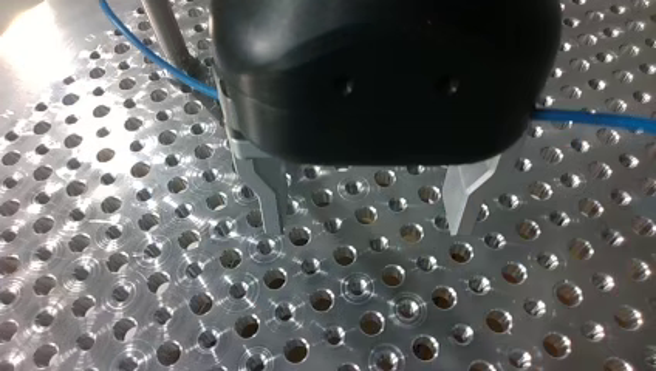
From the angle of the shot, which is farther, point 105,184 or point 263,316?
point 105,184

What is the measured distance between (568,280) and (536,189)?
41 millimetres

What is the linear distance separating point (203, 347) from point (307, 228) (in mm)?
59

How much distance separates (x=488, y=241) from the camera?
190 millimetres

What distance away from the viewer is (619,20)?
247mm

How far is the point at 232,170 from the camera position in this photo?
0.686ft

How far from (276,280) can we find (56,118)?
0.458 ft

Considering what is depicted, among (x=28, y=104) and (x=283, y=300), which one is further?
(x=28, y=104)

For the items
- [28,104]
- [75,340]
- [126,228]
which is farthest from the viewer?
[28,104]

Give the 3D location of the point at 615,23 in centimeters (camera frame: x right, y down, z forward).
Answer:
(14.7, -9.2, 24.6)

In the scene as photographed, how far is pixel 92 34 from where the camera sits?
262 mm

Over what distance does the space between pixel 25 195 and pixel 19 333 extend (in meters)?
0.064

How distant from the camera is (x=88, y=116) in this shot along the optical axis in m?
0.230

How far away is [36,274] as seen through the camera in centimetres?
18.7

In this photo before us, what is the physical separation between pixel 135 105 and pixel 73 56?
56 mm

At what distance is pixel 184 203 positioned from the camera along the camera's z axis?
0.202 meters

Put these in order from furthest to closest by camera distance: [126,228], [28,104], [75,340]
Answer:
[28,104] > [126,228] > [75,340]

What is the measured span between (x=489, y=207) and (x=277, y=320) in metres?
0.096

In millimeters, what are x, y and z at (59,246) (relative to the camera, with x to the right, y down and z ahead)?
(-112, 19, 194)

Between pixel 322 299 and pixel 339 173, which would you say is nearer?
pixel 322 299

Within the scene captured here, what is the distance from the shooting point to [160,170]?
21.1 centimetres

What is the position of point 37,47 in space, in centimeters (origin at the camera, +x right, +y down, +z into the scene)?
(-16.2, -8.4, 25.9)

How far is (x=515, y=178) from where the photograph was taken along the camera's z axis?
0.655 ft
